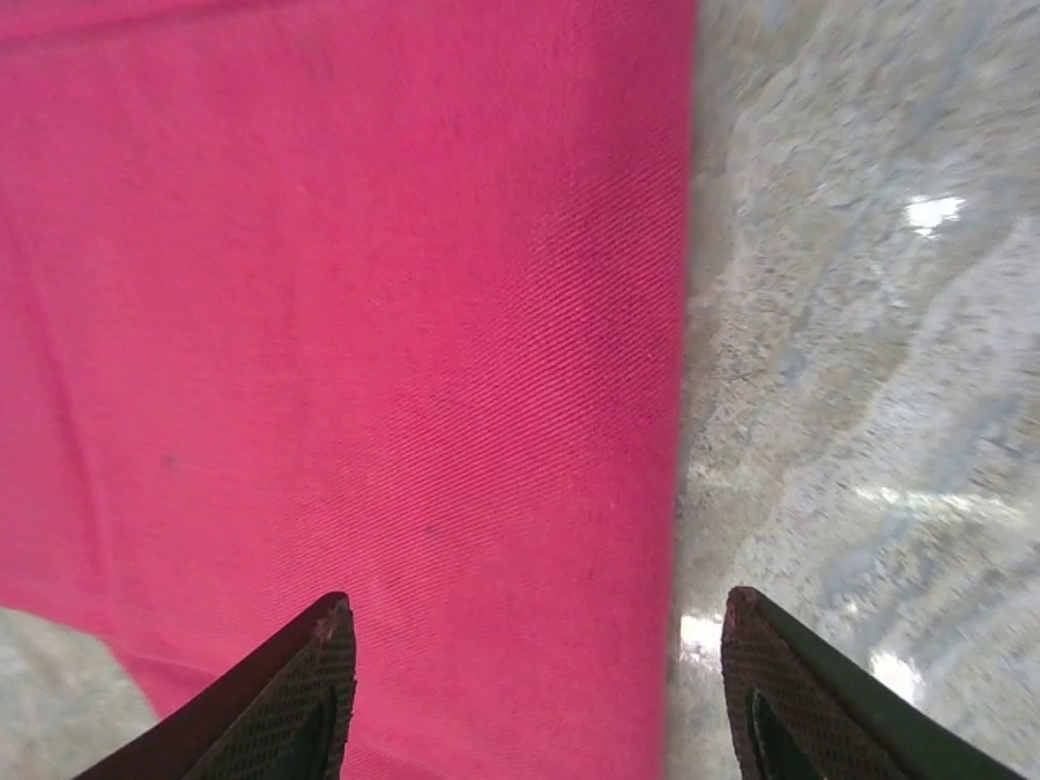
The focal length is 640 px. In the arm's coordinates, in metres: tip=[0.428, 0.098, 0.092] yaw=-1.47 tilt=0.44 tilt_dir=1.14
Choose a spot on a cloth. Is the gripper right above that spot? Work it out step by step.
Cloth: pixel (342, 259)
Going straight down, the gripper lands at: (651, 458)
Gap right in the image: about -0.094 m
Gap up in the image: about 0.052 m
Image right, in the arm's axes = (cos(yaw), sin(yaw)) = (cos(-1.47), sin(-1.47)) = (0.101, -0.995)
Image up, in the arm's axes = (-sin(yaw), cos(yaw)) = (0.995, 0.101)
Move = gap right * image right + gap up * image up = -0.094 * (0.101, -0.995) + 0.052 * (0.995, 0.101) = (0.042, 0.099) m
Goal = tip + move = (0.428, 0.098) + (0.042, 0.099) = (0.470, 0.197) m
Distance to move = sqrt(0.042^2 + 0.099^2) = 0.108 m
Lined up (within 0.02 m)? 0.108 >= 0.02, so no
